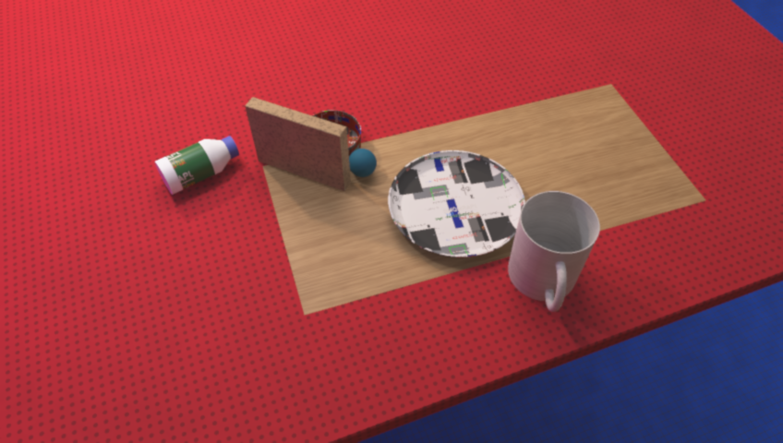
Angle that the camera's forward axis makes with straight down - 37 degrees
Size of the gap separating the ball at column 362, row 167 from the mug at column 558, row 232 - 8.7 inches
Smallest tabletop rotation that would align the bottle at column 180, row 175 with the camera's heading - 55 degrees
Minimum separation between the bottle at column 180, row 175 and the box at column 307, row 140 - 0.9 inches
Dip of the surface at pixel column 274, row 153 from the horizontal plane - 90 degrees
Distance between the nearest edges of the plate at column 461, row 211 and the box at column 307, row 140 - 2.4 inches
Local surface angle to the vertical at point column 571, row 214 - 1 degree
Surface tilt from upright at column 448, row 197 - 90 degrees
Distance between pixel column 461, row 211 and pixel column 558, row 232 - 5.2 inches
